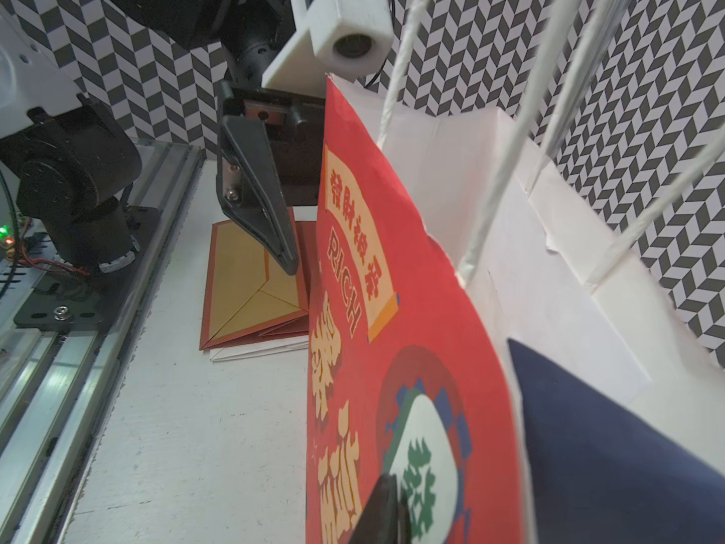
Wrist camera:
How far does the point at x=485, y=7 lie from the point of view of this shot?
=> 23.7 in.
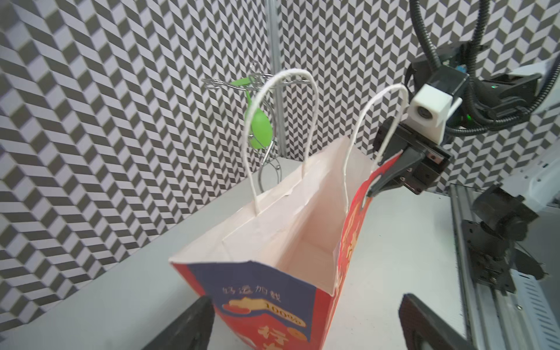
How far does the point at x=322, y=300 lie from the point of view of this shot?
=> 5.3 in.
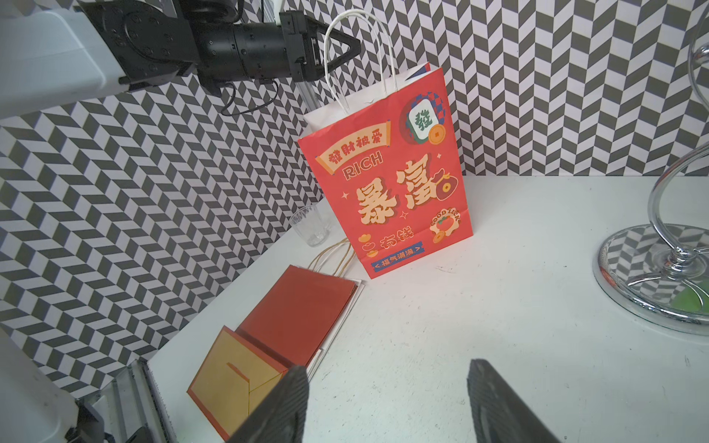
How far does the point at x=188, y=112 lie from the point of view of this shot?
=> 22.8 in.
